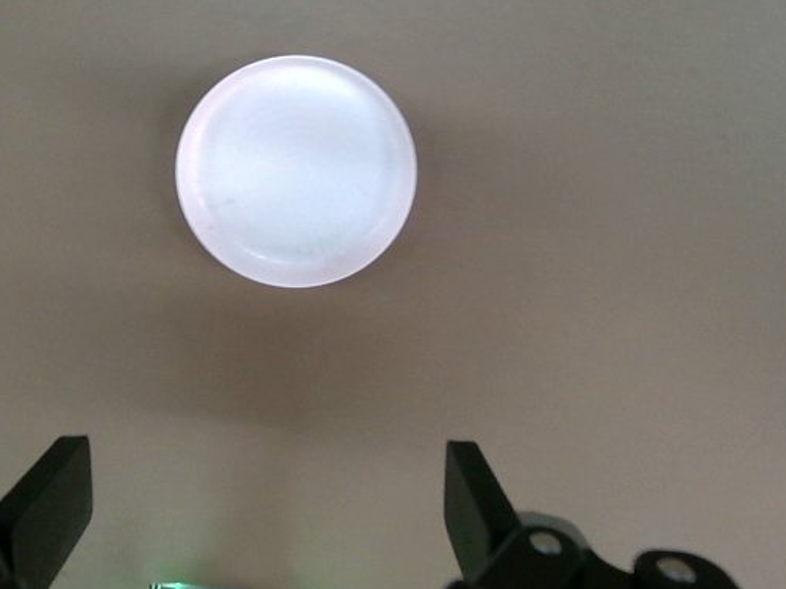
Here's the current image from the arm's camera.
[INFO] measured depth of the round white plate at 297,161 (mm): 482
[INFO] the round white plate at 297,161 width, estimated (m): 0.185
